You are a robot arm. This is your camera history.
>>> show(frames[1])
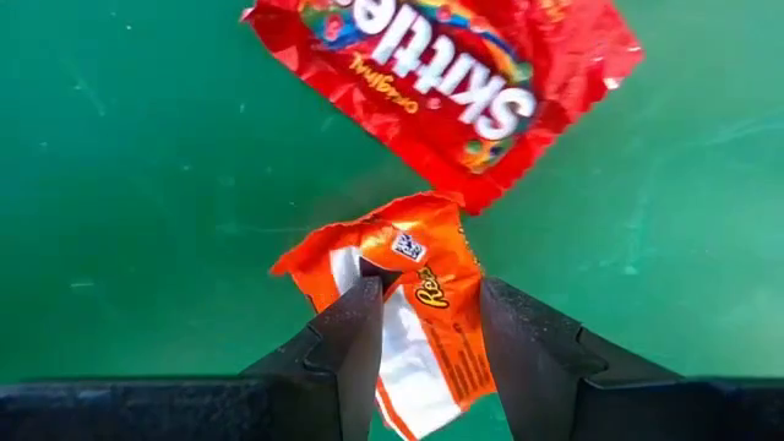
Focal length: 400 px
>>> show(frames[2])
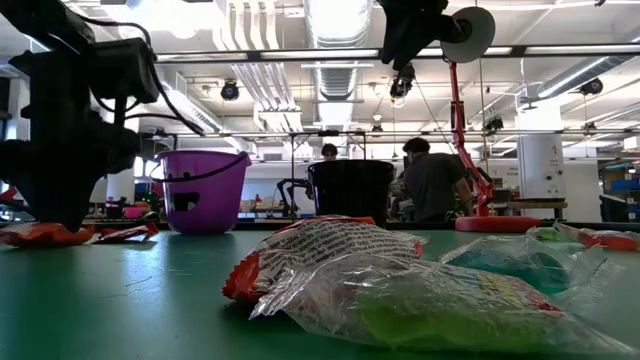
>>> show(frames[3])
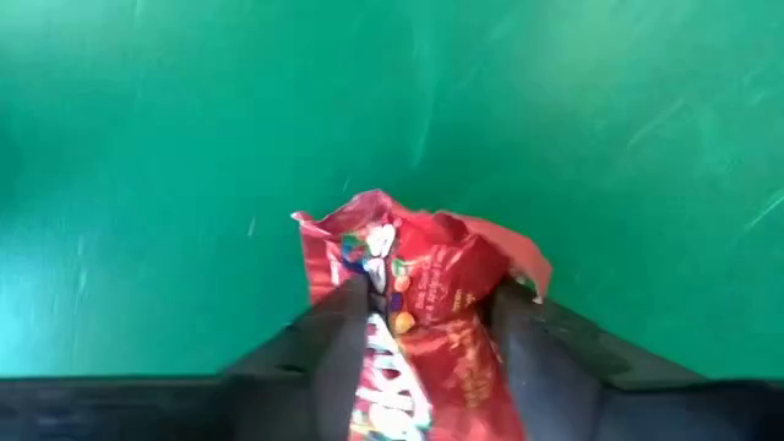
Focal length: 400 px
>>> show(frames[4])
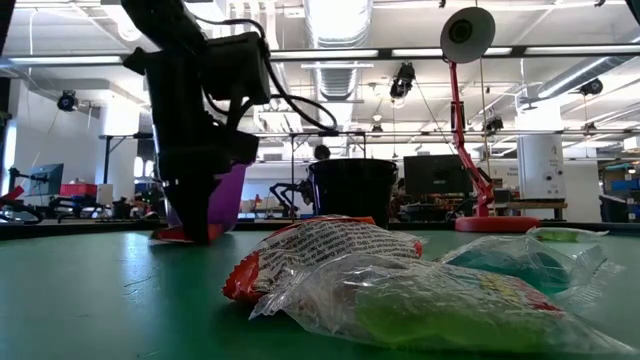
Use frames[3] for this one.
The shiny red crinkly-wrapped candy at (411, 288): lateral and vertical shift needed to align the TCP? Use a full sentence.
The planar move that aligns the end effector with the shiny red crinkly-wrapped candy at (411, 288) is 0.2 in left and 0.3 in up.

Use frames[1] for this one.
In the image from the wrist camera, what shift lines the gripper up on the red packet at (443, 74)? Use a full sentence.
In the wrist camera view, aligning the jaws with the red packet at (443, 74) takes a move of 0.0 in right and 2.2 in up.

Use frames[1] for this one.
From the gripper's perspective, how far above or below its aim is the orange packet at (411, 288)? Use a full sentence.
Relative to where the jaws point in the wrist view, the orange packet at (411, 288) is 0.2 in up.

